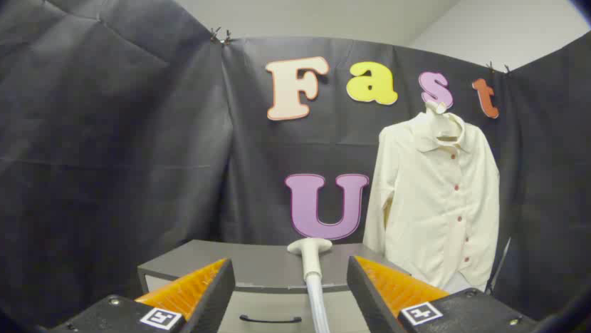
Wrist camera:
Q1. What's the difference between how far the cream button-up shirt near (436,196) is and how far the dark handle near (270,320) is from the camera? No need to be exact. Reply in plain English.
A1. 197mm behind.

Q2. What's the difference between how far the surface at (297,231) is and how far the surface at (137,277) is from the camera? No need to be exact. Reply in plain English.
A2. 416mm behind.

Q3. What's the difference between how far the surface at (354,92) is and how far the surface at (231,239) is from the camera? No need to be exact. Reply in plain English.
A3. 136mm behind.

